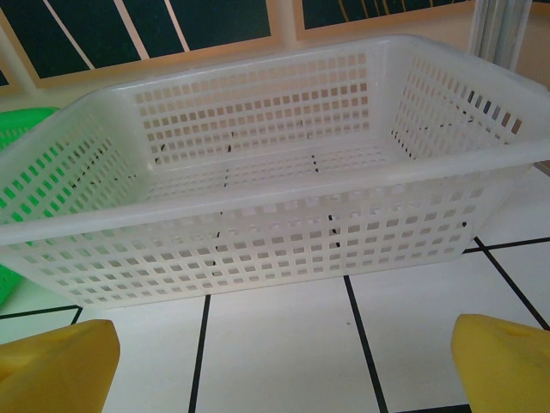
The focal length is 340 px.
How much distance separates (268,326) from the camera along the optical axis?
0.22 meters

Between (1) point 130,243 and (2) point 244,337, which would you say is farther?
(2) point 244,337

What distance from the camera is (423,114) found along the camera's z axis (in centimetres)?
30.1

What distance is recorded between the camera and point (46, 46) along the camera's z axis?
41.9 centimetres

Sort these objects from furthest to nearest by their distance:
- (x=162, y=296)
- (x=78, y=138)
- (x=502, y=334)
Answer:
(x=78, y=138) → (x=162, y=296) → (x=502, y=334)

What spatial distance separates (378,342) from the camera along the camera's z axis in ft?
0.64

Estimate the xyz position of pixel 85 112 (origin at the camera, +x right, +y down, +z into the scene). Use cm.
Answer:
(-18.0, -9.3, 32.0)

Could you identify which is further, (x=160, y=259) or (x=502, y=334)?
(x=160, y=259)

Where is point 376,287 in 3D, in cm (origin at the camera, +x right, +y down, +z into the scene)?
(6.8, 5.2, 22.6)

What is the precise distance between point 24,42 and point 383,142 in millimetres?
450

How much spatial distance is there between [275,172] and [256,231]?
18.1 cm

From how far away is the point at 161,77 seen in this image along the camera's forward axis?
1.172ft

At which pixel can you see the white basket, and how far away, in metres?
[258,206], 0.160 metres

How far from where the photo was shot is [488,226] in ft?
0.83

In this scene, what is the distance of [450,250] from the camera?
22.1cm

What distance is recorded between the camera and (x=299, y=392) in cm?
18.0

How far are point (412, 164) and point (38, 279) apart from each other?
217 mm

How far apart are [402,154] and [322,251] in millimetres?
188
